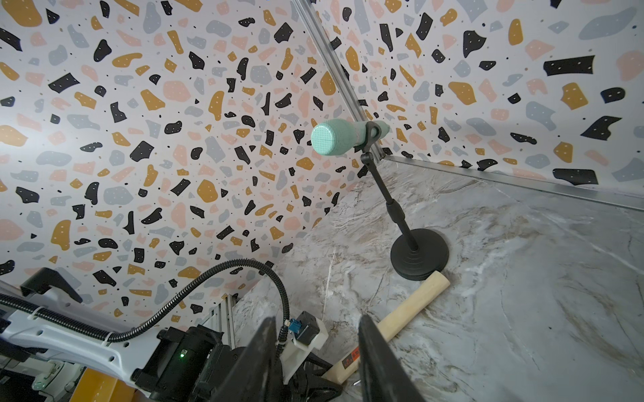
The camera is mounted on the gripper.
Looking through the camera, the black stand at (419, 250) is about 467 millimetres away.
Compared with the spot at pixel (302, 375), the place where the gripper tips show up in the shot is higher.
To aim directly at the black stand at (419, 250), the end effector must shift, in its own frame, down.
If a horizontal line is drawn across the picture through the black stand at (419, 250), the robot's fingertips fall below it.
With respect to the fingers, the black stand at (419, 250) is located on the right.
